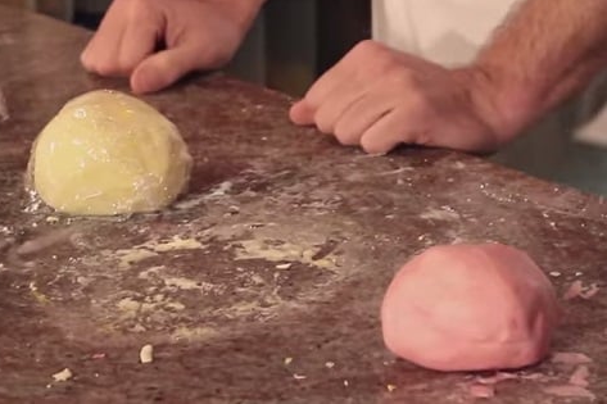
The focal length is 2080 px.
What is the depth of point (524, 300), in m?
1.236
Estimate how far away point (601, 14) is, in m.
1.669
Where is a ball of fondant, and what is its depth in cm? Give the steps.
Location: (470, 309)
Opposite edges: (381, 311), (557, 307)
Size in pixels = √((557 − 381)² + (311 − 307)²) = 176 px
Physical size ≈ 10.5 cm
Distance from the camera = focal length × physical size ÷ size in pixels = 2080 × 10.5 ÷ 176 = 124.1 cm
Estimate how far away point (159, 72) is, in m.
1.783
